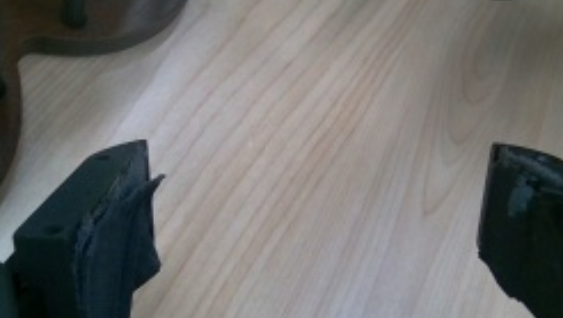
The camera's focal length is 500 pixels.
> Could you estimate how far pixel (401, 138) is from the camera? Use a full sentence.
From the lens, pixel (401, 138) is about 22.7 cm away.
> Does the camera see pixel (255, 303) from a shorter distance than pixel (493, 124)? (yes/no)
Yes.
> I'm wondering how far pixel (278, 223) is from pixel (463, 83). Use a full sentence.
As the crow flies, pixel (463, 83) to pixel (278, 223) is 13.9 cm.
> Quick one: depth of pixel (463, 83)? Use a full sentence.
The range from the camera to pixel (463, 83) is 26.2 cm.
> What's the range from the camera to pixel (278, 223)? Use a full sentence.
The depth of pixel (278, 223) is 18.4 cm.
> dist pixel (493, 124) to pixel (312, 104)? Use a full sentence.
In the real scene, pixel (493, 124) and pixel (312, 104) are separated by 10.6 cm, point to point.
